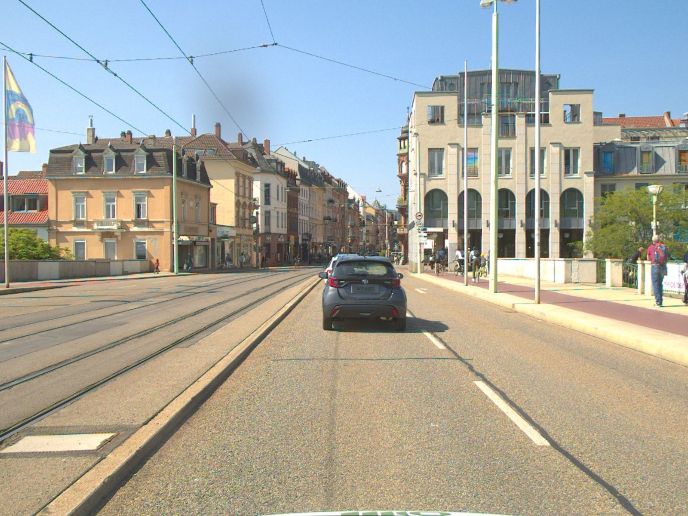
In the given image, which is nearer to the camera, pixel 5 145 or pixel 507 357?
pixel 507 357

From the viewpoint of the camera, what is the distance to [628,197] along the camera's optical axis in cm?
5271

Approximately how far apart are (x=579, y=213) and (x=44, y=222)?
46.9m

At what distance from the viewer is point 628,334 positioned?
12.3 metres

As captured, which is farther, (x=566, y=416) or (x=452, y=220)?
(x=452, y=220)

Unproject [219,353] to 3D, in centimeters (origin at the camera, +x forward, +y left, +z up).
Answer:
(1026, 183, -134)

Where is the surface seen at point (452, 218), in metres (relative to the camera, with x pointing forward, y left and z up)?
(58.69, -9.19, 3.21)

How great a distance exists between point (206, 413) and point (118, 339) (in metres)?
6.03

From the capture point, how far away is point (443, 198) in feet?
194

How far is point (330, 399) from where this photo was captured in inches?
294

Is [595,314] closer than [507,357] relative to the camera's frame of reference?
No

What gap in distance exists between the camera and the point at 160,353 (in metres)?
10.5

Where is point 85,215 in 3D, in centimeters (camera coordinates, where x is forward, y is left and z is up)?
(6228, 2301, 361)

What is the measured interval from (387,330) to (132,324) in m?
5.40

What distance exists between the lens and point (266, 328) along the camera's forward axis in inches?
537

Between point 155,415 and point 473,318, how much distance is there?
12.3 meters

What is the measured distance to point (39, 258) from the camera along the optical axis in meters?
51.2

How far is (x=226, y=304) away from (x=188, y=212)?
46837 mm

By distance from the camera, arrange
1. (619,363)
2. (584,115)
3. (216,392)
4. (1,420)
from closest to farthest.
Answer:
1. (1,420)
2. (216,392)
3. (619,363)
4. (584,115)

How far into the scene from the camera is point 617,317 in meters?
15.1

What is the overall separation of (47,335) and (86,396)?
20.6 ft

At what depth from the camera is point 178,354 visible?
10.3 metres

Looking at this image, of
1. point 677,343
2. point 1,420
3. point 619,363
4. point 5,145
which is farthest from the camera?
point 5,145
